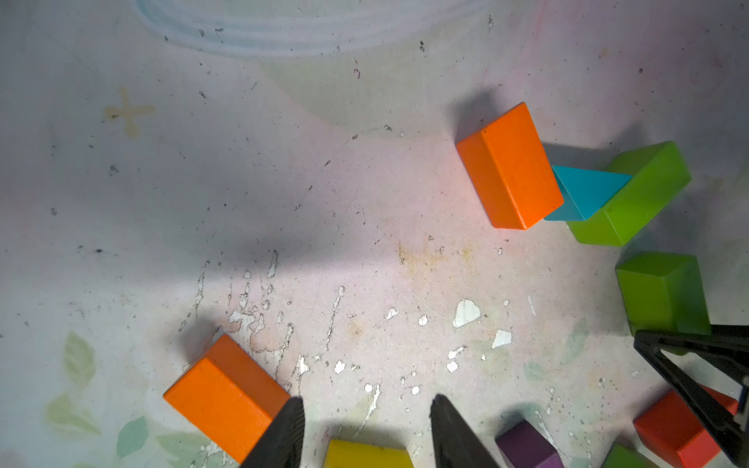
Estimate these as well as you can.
For alignment with the purple cube, what lateral step should the arm take? Give it in inches. -> right 4.4 inches
Do you know how far the fingertips are from the light-blue block? Give it in inches. -> 6.5 inches
How far should the fingers shift up or down, in the wrist frame, to be in line with the purple cube? Give it in inches. -> down 4.5 inches
How far in the gripper's pointing direction does the purple cube lie beyond the fingertips? Give it in inches. -> 1.6 inches
